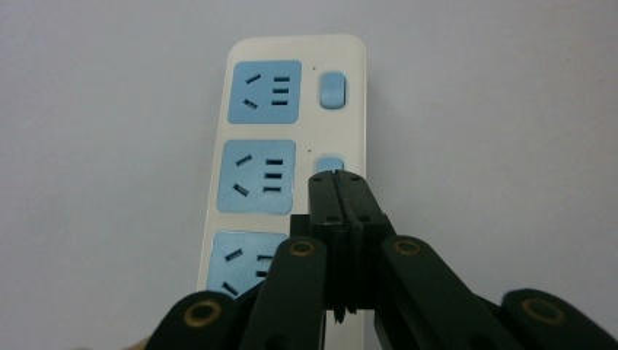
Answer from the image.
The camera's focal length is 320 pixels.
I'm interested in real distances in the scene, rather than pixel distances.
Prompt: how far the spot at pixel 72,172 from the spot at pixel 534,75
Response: 273 mm

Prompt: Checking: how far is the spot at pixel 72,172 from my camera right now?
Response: 191 mm

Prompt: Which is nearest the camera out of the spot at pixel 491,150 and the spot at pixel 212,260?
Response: The spot at pixel 212,260

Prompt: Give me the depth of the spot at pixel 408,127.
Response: 172 mm

